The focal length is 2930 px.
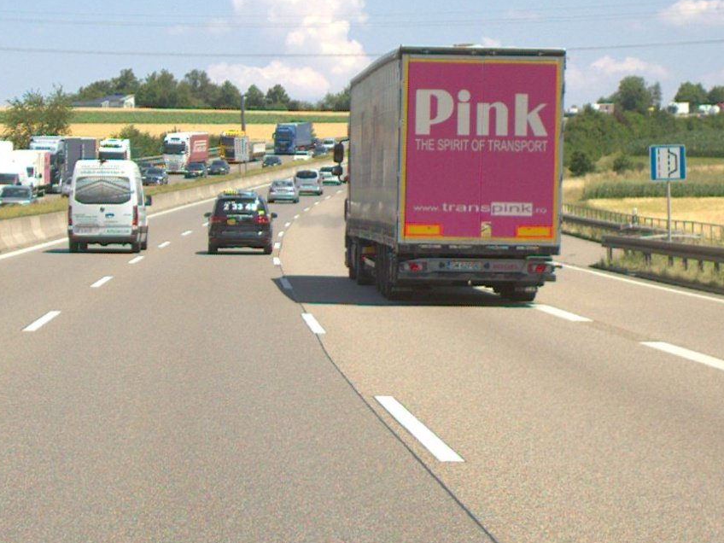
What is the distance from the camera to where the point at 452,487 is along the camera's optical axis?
1630cm

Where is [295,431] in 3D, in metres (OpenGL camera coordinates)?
(-0.45, -1.08, -19.90)

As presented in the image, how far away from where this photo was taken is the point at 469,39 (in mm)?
44329

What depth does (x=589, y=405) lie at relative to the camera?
2341 cm

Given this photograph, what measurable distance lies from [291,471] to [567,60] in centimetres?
2774

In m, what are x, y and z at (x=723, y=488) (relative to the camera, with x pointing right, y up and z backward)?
(2.03, -1.22, -16.62)

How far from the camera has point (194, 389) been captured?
24450mm

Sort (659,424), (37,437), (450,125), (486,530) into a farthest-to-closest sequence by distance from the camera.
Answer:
(450,125) > (659,424) > (37,437) > (486,530)

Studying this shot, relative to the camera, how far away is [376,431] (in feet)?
65.5

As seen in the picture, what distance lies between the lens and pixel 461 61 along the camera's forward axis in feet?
145

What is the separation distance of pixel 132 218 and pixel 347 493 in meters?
62.8

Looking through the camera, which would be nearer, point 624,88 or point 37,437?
point 37,437

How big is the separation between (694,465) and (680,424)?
11.1ft

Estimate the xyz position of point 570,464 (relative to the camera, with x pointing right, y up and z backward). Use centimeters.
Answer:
(126, -116, -1780)

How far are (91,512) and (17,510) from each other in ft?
1.24

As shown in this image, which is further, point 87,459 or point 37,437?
point 37,437

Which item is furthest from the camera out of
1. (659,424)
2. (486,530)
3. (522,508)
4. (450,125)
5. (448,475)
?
(450,125)

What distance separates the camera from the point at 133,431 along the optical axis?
64.4 feet

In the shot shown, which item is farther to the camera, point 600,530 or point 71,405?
point 71,405

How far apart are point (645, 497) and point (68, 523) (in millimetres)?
3414

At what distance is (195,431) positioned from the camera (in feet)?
64.9

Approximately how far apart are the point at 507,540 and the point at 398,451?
5.13m

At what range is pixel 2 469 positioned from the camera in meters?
16.9
